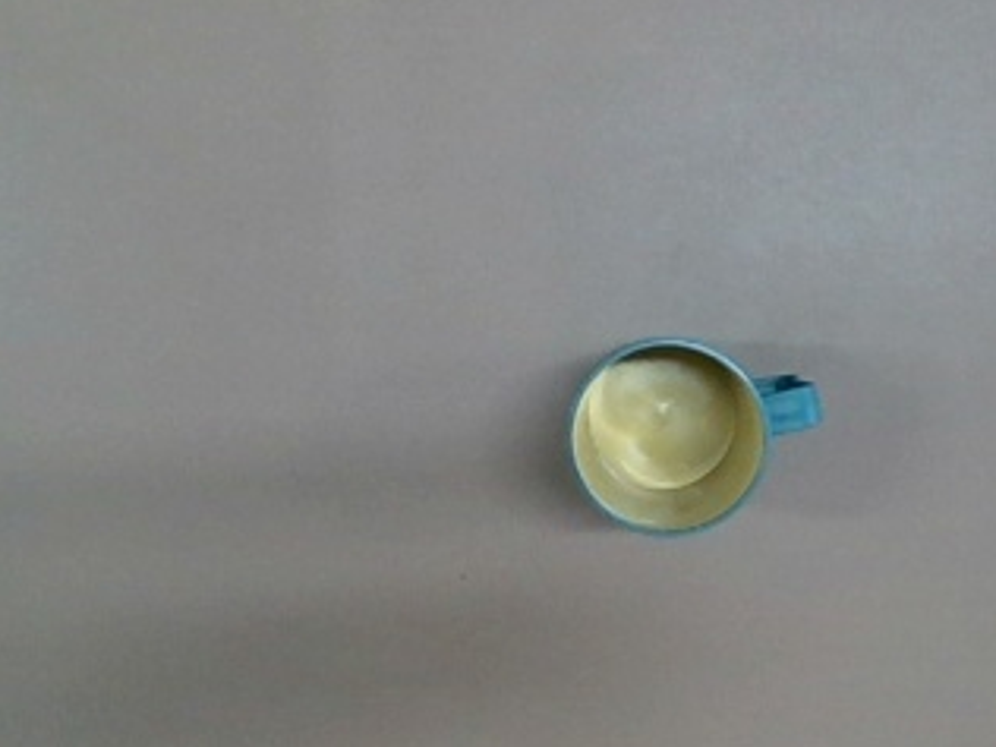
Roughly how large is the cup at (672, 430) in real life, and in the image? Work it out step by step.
Actual span ≈ 9.2 cm
Edges: (599, 508), (737, 364)
Span in pixels = √((737 - 599)² + (508 - 364)²) = 199 px
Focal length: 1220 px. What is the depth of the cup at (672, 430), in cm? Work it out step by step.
Depth = focal length · actual span / span in pixels = 1220 · 9.2 / 199 = 56.4 cm
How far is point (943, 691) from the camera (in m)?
0.605
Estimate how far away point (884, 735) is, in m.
0.606
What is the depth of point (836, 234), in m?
0.588
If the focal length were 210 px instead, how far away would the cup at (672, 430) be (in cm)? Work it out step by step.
Depth = focal length · actual span / span in pixels = 210 · 9.2 / 199 = 9.7 cm
